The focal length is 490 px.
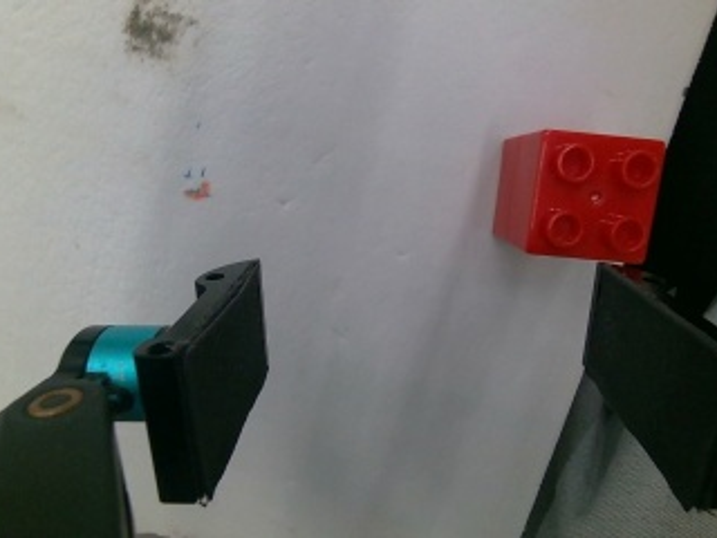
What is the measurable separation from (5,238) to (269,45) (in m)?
0.114

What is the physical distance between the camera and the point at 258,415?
17.7 centimetres

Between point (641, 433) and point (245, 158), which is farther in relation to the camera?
point (245, 158)

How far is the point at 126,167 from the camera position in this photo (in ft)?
0.542

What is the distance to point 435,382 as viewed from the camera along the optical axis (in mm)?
170

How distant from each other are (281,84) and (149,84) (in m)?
0.044

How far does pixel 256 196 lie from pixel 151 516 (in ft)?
0.420

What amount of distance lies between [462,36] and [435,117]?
26mm

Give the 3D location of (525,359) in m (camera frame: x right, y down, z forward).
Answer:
(0.058, 0.032, 0.167)

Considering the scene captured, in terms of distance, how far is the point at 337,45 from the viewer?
6.08 inches

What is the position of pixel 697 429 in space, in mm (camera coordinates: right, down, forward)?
(50, 24, 69)

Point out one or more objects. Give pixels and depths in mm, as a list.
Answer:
- red brick [581, 196]: 119 mm

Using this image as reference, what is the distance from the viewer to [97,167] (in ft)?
0.545

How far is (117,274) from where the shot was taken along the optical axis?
0.172m

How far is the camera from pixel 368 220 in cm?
16.2

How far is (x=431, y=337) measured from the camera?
16.8 cm

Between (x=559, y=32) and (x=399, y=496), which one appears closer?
(x=559, y=32)
